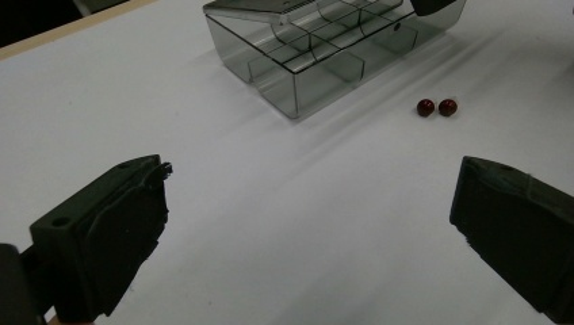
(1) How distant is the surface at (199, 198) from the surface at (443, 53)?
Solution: About 23 cm.
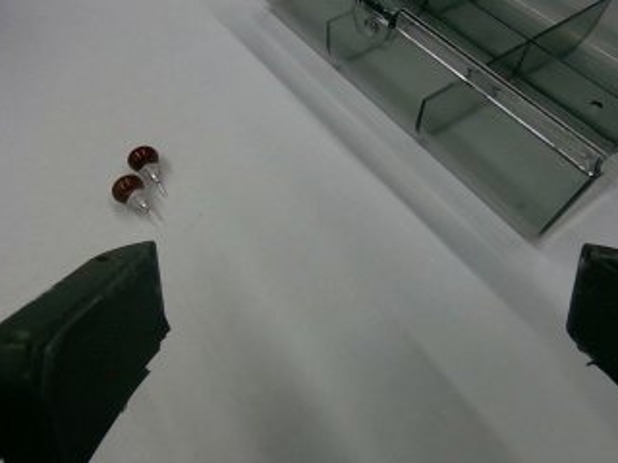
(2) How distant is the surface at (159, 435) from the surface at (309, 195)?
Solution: About 9 cm.
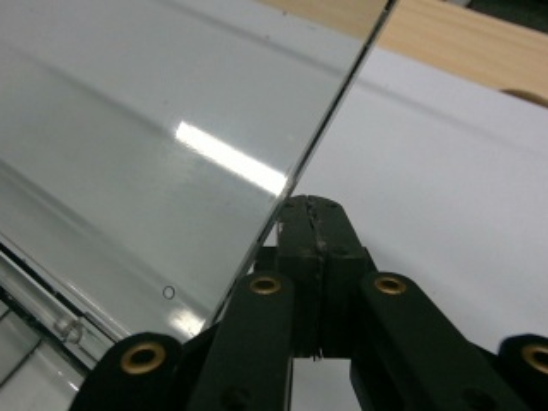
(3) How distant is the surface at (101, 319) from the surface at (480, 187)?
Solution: About 16 cm.
